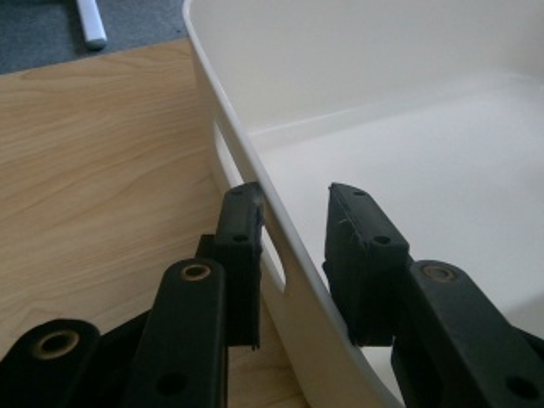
Q: I'm wondering how far pixel column 347, row 364 is from pixel column 68, row 196. I need it in inches.
A: ~7.2 inches.
Q: I'm wondering how far pixel column 242, row 318 is from pixel column 218, row 22. I need it in inches.
A: ~6.1 inches.
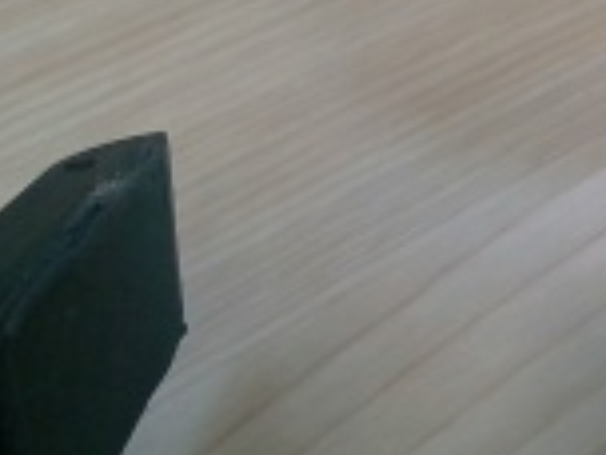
Q: I'm wondering how far pixel column 69, row 229 is from pixel column 596, row 277. I need it in inches.
A: ~3.0 inches.
Q: I'm wondering how far pixel column 316, row 133 is from pixel column 89, row 325. I need it in inches.
A: ~2.6 inches.
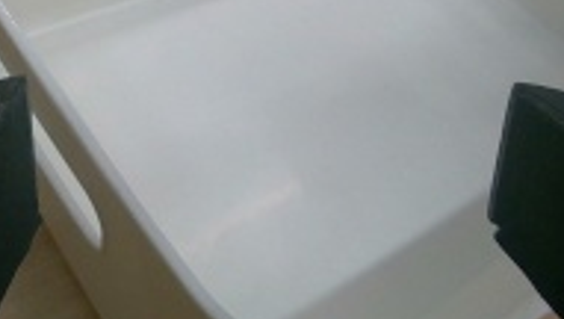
Q: I'm wondering how far pixel column 270, row 60 is from pixel column 152, row 107. I need it in inches.
A: ~2.3 inches.
Q: I'm wondering how far pixel column 205, row 199 is from pixel column 160, row 246. I need it in inches.
A: ~4.7 inches.
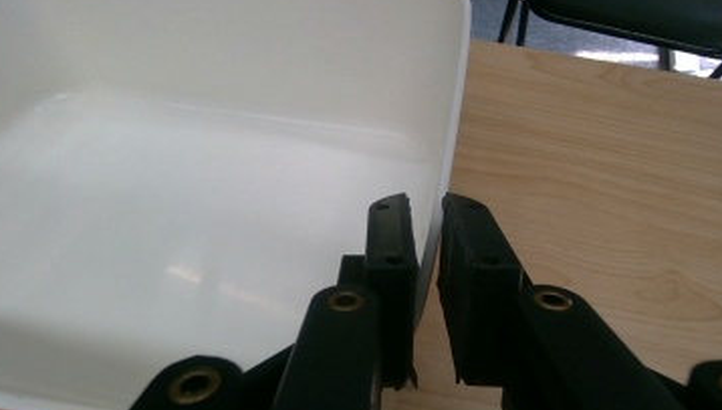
Q: I'm wondering how far pixel column 626, row 1 is from pixel column 126, row 178. I need it in inches.
A: ~31.1 inches.
Q: I'm wondering how far pixel column 9, row 51 is from pixel column 122, row 21. I need it in inches.
A: ~2.6 inches.
